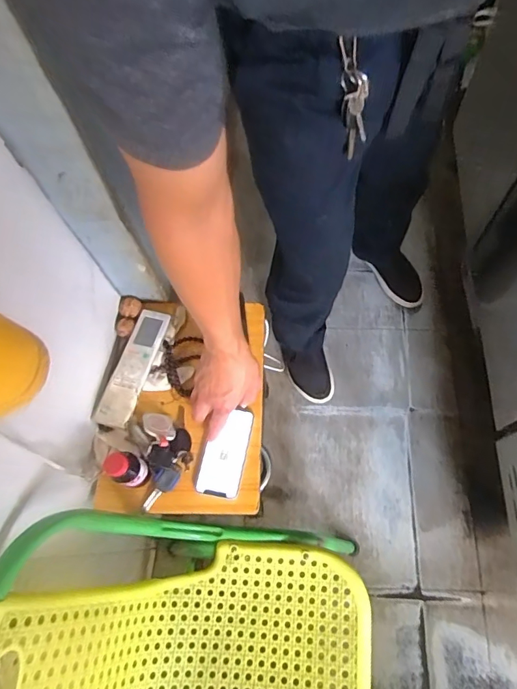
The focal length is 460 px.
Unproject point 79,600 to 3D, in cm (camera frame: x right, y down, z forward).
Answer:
(-20.8, 30.0, 56.1)

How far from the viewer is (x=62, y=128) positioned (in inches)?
18.46

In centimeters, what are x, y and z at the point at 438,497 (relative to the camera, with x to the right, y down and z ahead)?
(41.9, 35.5, 104.9)

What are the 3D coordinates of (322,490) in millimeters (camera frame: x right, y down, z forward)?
(152, 342, 1076)

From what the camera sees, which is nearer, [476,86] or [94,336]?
[94,336]

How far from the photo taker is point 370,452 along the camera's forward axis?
43.18 inches

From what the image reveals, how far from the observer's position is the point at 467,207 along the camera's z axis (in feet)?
3.792

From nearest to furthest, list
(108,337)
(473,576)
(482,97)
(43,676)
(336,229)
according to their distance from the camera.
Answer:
(43,676)
(336,229)
(108,337)
(473,576)
(482,97)

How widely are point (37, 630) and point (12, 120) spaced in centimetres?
52.0

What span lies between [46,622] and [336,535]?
677 millimetres

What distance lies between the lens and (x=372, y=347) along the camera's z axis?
1.201 metres

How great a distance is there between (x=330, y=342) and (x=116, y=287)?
616mm

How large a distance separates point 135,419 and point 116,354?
0.129 meters

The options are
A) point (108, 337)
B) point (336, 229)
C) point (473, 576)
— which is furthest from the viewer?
point (473, 576)

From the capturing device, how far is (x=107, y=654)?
598mm

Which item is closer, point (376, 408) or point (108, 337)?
point (108, 337)

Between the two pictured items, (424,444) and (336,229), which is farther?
(424,444)

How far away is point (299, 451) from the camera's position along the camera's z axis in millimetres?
1129

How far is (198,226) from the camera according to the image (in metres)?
0.399

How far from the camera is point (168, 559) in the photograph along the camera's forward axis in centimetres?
103.9

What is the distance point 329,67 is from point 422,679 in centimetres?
110.8

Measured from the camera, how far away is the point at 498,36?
3.414 feet

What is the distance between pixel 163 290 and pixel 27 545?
417 mm
